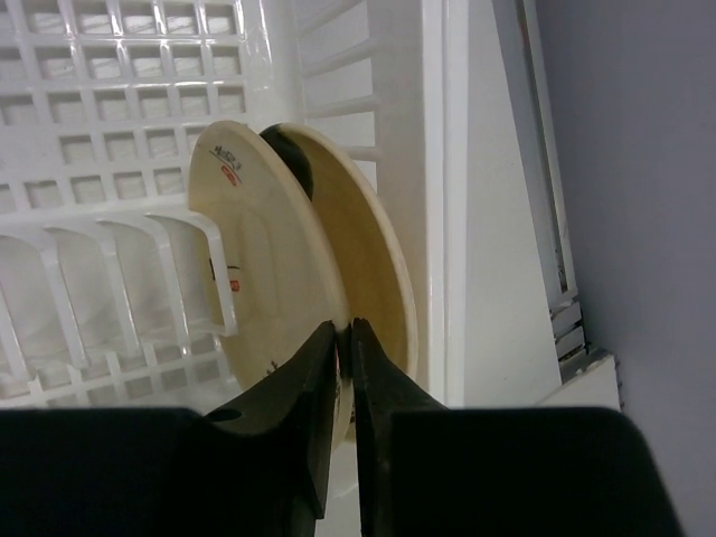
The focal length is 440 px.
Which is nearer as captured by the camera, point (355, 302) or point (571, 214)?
point (355, 302)

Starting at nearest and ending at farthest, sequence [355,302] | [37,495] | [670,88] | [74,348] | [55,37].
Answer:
1. [37,495]
2. [355,302]
3. [55,37]
4. [74,348]
5. [670,88]

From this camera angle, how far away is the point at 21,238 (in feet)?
0.737

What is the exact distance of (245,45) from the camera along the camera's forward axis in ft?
0.796

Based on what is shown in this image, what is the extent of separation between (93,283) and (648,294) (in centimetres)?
41.0

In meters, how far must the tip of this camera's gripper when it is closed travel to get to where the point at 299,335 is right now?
0.023

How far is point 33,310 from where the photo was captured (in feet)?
0.770

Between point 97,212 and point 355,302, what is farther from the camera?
point 97,212

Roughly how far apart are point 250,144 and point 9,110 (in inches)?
5.60

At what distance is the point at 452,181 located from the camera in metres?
0.160

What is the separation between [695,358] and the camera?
1.171 ft

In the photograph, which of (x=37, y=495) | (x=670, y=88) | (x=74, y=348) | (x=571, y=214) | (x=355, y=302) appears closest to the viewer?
(x=37, y=495)

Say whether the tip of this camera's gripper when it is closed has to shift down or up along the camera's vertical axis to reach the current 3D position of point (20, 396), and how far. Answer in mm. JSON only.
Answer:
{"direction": "down", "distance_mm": 50}

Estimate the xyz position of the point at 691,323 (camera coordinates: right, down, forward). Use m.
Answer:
(0.261, 0.041, 0.344)

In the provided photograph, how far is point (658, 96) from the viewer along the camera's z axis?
290 mm

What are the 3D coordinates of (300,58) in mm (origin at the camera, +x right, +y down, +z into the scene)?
(-34, -121, 251)

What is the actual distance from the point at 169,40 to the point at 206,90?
1.13 inches

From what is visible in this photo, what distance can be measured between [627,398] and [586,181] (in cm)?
24.1

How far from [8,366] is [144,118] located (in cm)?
15.3

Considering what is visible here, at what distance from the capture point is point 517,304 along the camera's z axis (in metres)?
0.387

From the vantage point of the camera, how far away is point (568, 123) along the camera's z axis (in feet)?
1.175

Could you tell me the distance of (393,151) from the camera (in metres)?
0.171

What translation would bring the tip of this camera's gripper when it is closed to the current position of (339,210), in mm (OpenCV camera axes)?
(-3, -42, 20)

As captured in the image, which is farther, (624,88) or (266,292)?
(624,88)

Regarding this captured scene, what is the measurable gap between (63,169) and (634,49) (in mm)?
354

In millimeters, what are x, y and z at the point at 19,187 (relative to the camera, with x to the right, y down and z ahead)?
(-171, -42, 219)

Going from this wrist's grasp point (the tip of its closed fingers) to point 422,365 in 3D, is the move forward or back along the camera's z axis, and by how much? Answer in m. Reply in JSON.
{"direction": "forward", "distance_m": 0.022}
